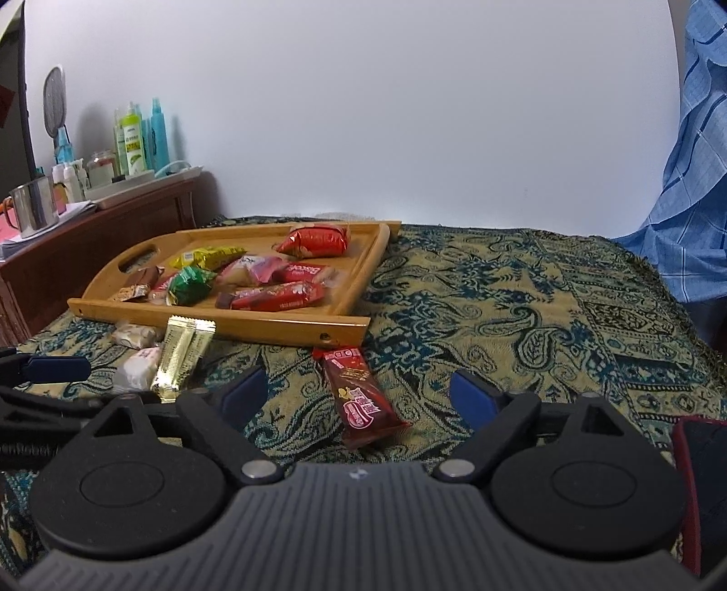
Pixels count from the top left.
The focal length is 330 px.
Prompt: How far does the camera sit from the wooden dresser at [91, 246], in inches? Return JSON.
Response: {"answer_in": 17.2}

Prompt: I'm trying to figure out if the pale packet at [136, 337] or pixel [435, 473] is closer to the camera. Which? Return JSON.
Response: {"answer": "pixel [435, 473]"}

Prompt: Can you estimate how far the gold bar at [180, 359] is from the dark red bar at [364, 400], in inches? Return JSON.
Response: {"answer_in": 5.3}

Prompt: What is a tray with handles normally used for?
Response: Carrying and serving food or drinks.

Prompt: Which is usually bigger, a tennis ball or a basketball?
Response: A basketball is usually bigger than a tennis ball.

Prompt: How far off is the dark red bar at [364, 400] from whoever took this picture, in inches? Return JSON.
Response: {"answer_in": 7.1}

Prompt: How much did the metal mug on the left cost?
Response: The photo can't show what the mug cost.

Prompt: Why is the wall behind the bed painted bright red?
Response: The wall isn't red; it's a plain pale white or grey.

